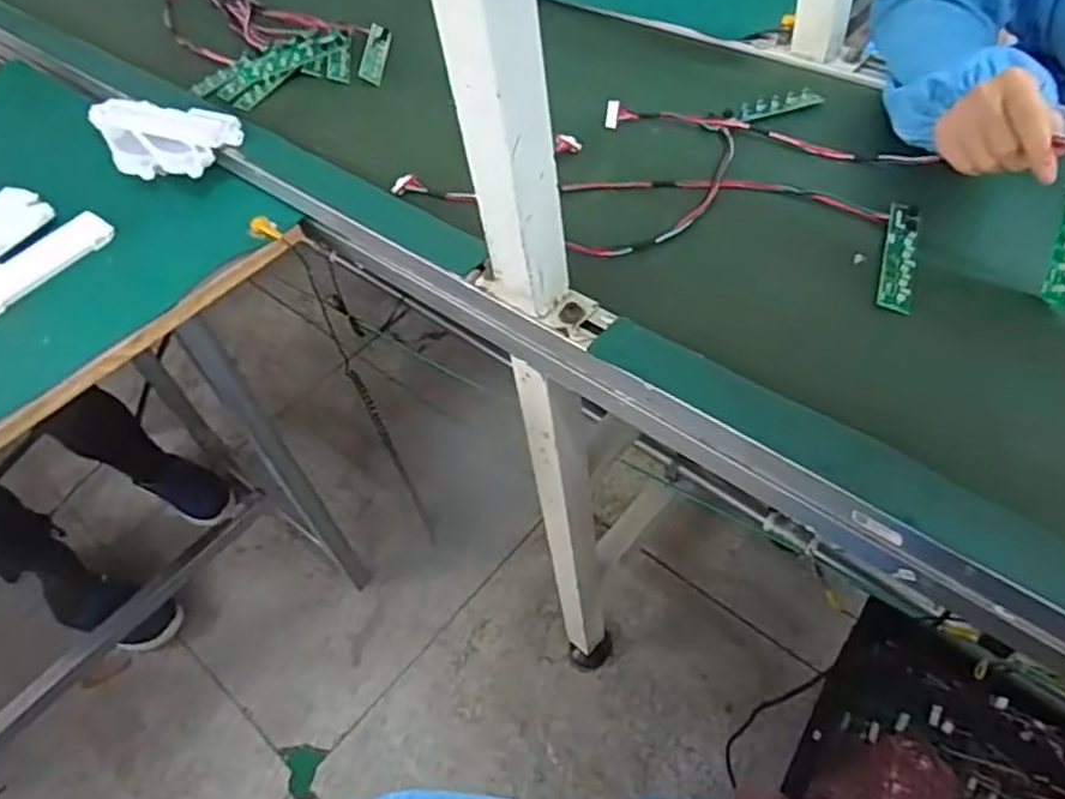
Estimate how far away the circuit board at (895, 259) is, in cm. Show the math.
Edges: (906, 204), (892, 312)
Real span: about 8.2 cm
Apparent span = sqrt((906 - 892)^2 + (312 - 204)^2) = 109 px
Focal length: about 730 px
Distance = focal length * real span / apparent span = 730 * 8.2 / 109 = 54.9 cm
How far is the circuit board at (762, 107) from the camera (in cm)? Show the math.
Edges: (724, 119), (819, 94)
Real span: about 9.4 cm
Apparent span = sqrt((819 - 724)^2 + (119 - 94)^2) = 98 px
Distance = focal length * real span / apparent span = 730 * 9.4 / 98 = 70.0 cm
